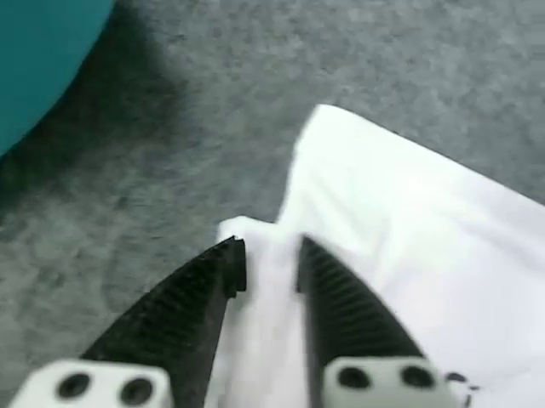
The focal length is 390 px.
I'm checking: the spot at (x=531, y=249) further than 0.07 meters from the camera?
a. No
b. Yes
b
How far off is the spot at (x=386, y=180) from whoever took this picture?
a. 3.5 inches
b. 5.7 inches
b
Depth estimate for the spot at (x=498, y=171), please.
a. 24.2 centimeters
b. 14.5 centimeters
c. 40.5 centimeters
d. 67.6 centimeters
b
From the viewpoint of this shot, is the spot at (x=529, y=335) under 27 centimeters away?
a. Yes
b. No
a
